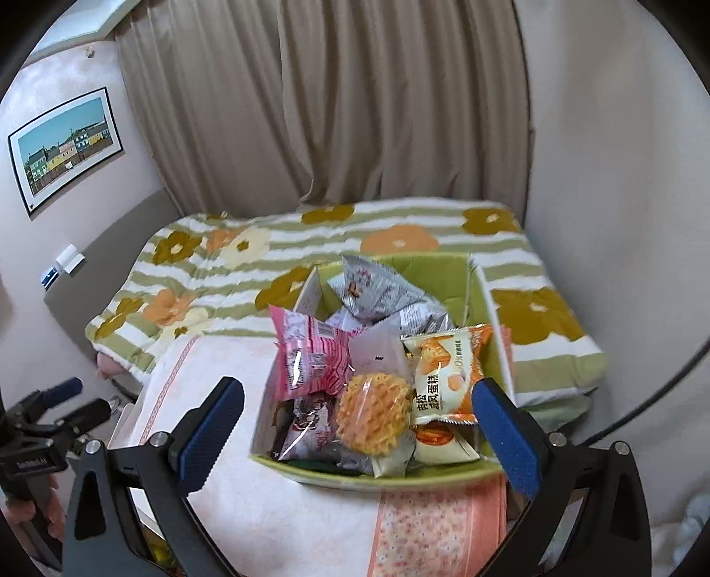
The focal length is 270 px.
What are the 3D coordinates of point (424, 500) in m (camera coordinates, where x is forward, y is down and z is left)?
(0.251, 0.233, -0.080)

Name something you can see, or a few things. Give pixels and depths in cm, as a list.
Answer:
- green box (355, 482): 18.9 cm
- waffle packet (374, 414): 23.3 cm
- orange cake packet (448, 377): 23.9 cm
- pink packet (309, 357): 28.0 cm

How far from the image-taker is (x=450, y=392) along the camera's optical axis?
0.759ft

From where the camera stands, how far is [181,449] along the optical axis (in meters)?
0.064

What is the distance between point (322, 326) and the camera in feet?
1.013

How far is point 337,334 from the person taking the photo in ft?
1.042

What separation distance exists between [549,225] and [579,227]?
24.7cm

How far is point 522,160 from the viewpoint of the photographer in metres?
1.022

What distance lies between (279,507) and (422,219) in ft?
3.436

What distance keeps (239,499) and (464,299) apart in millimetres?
466

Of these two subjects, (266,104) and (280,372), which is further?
(266,104)

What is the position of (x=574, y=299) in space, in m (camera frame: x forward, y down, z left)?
(0.793, -0.010, -0.835)

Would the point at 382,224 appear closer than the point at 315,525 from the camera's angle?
No

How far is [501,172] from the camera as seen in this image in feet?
3.716

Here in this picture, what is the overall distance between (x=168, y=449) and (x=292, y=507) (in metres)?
0.311

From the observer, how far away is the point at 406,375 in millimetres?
270

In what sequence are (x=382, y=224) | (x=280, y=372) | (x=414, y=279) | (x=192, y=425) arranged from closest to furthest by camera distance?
(x=192, y=425), (x=280, y=372), (x=414, y=279), (x=382, y=224)

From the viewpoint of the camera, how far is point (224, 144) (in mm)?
1264
